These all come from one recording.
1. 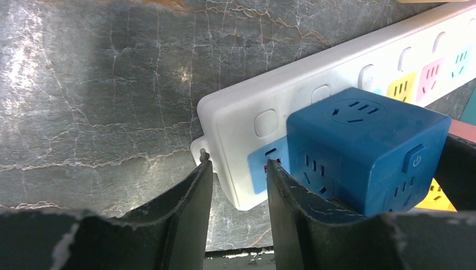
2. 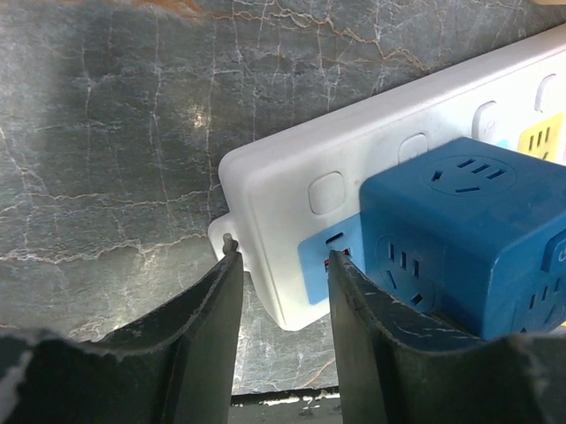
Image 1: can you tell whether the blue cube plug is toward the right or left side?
right

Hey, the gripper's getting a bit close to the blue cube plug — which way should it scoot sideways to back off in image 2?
left

